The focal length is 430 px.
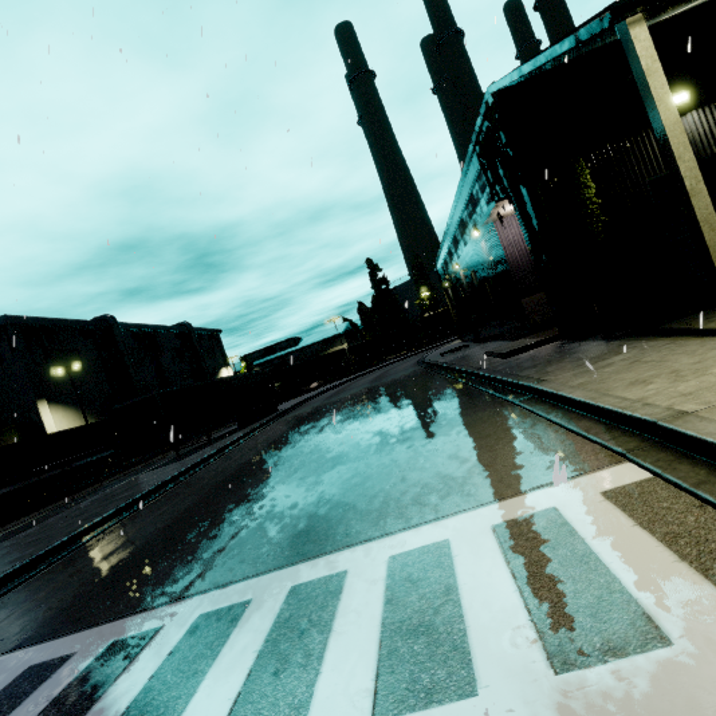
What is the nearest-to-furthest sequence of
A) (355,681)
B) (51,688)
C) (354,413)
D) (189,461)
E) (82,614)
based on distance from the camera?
(355,681), (51,688), (82,614), (354,413), (189,461)

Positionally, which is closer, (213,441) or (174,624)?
(174,624)

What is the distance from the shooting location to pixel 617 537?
324cm

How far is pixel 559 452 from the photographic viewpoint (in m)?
5.30

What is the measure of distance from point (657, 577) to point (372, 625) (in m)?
1.99

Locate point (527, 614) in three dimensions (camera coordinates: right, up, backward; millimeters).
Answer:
(1110, -1679, -2786)

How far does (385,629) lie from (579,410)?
4661 millimetres

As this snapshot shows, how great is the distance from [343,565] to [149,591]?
3037 millimetres

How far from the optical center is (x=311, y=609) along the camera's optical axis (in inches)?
150

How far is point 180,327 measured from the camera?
64.6m

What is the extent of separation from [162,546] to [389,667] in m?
6.31

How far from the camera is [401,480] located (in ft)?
21.3

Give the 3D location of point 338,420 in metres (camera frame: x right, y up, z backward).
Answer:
(-0.75, -2.46, -16.83)

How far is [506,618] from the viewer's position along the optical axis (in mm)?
2822

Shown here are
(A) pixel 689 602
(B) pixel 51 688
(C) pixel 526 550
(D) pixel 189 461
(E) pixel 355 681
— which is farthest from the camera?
(D) pixel 189 461

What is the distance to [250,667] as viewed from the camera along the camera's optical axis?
131 inches

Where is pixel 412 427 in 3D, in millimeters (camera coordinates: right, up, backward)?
(1306, -1660, -10233)

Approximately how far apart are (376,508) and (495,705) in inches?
138

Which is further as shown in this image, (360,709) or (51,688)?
(51,688)

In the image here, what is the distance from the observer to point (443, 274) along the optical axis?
39079 mm

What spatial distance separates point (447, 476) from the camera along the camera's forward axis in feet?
19.4

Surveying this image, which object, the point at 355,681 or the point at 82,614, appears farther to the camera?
the point at 82,614

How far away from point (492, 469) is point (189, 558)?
4.64m
